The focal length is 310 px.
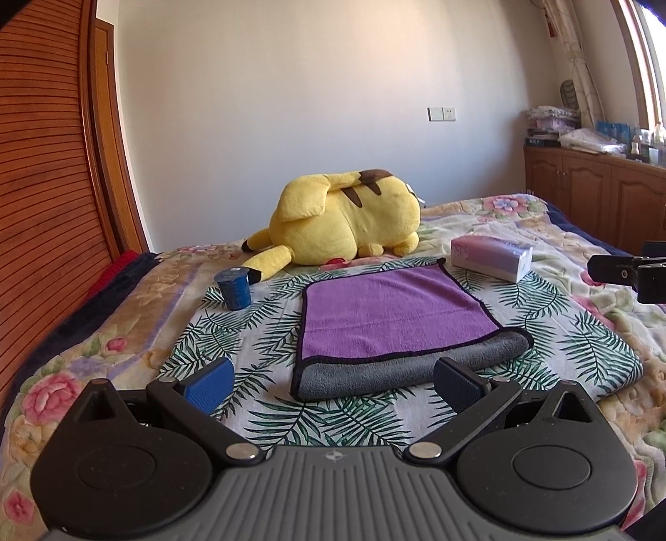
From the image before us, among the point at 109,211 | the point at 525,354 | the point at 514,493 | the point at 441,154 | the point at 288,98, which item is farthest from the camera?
the point at 441,154

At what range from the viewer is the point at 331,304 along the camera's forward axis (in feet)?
1.721

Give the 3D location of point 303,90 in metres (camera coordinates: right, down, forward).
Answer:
(-0.182, -1.083, 1.442)

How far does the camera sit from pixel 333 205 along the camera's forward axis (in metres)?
0.730

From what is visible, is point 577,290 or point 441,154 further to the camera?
point 441,154

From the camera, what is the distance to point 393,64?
54.70 inches

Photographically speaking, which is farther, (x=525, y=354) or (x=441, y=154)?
(x=441, y=154)

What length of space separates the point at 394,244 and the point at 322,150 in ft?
3.534

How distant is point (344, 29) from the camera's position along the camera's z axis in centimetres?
128.3

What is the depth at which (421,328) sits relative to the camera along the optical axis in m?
0.424

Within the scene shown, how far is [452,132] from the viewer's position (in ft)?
5.129

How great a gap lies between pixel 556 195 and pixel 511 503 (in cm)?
192.4

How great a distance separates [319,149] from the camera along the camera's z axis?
159.4 centimetres

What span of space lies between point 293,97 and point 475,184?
1.188 m

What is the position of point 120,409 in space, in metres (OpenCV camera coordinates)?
(-0.062, 0.035, 0.069)

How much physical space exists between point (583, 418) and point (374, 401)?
270mm

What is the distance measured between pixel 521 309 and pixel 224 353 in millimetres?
465

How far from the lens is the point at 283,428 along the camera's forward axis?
29.7cm

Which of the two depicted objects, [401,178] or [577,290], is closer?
[577,290]

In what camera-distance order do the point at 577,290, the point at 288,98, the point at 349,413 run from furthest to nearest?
the point at 288,98 → the point at 577,290 → the point at 349,413

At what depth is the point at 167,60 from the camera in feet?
4.123

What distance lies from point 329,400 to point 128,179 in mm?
1893

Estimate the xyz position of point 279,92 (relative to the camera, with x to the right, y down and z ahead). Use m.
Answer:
(-0.315, -1.076, 1.435)
